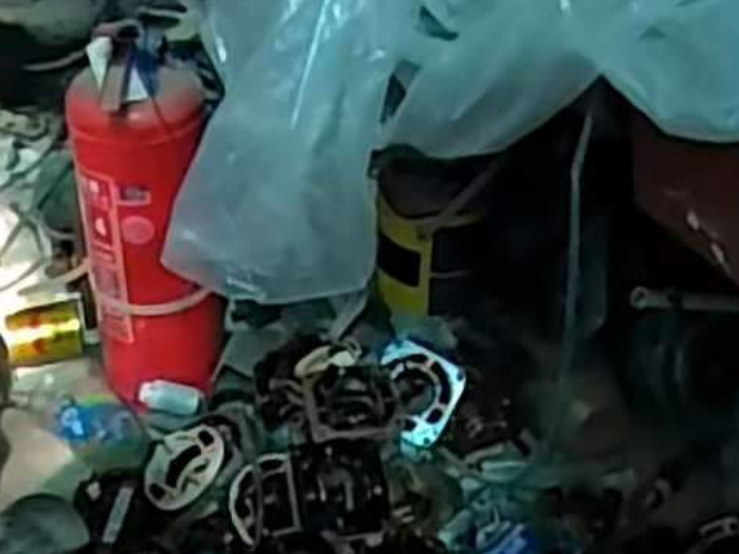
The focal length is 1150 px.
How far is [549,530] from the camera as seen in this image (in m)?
1.072

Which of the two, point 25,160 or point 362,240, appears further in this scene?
point 25,160

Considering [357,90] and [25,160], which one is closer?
[357,90]

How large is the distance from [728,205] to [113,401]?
797mm

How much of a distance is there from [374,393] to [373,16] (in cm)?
46.0

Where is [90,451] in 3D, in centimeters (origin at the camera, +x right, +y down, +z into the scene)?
(-27.0, 16.7, 116.5)

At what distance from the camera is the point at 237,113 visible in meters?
0.711

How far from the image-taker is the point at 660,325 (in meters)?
1.149

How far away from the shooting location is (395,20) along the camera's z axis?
673mm

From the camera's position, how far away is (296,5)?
0.689 m

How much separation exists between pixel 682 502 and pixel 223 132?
664mm

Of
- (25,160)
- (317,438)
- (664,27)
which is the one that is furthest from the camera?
(25,160)

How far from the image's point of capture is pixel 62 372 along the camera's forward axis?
4.154 ft

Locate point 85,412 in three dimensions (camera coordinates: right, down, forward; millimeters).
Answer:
(-274, 129, 1159)

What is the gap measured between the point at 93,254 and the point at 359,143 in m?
0.531

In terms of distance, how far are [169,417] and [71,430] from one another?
0.310ft

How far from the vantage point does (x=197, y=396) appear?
1.204m

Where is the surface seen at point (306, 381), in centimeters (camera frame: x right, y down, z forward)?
(-5.6, 9.4, 107.5)

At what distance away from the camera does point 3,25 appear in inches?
61.05

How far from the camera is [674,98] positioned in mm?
485

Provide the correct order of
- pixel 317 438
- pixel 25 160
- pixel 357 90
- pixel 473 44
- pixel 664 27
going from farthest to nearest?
pixel 25 160, pixel 317 438, pixel 357 90, pixel 473 44, pixel 664 27

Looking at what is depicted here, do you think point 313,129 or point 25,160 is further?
point 25,160

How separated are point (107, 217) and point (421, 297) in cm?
37.3
